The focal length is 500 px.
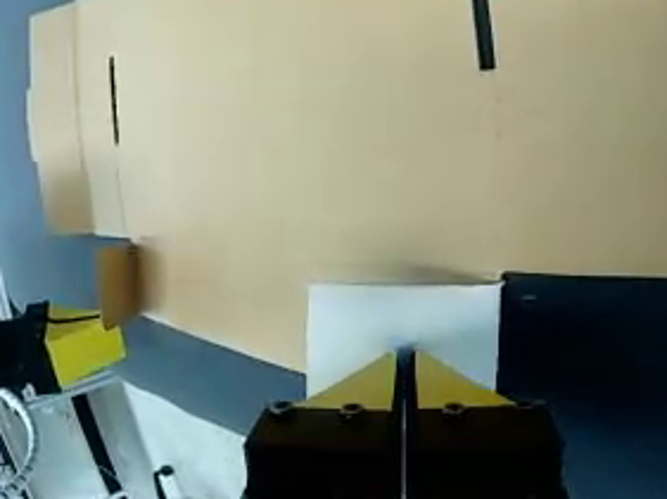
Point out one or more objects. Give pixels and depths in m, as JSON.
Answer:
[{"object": "box", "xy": [478, 65], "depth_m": 0.102}]

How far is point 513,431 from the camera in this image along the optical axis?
0.246 feet

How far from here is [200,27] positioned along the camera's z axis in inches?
6.66

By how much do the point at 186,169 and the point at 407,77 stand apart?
0.348 feet

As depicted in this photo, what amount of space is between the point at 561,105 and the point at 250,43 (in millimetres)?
103

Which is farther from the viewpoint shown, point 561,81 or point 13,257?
point 13,257

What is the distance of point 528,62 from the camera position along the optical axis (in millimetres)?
94

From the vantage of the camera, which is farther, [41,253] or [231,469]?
[231,469]

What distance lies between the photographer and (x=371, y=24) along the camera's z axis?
12.0cm

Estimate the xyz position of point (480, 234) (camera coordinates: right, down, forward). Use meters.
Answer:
(0.033, -0.003, 0.110)

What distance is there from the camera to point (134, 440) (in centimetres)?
263.7

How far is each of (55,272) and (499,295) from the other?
357 mm

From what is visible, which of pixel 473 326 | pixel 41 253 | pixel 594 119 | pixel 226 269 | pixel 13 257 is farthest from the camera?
pixel 13 257

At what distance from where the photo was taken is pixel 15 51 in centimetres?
38.2

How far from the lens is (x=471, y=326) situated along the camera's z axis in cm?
11.1

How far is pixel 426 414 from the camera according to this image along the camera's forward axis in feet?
0.273

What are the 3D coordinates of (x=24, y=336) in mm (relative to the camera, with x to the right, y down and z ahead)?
(-140, 43, 193)

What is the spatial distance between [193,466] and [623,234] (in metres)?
2.410
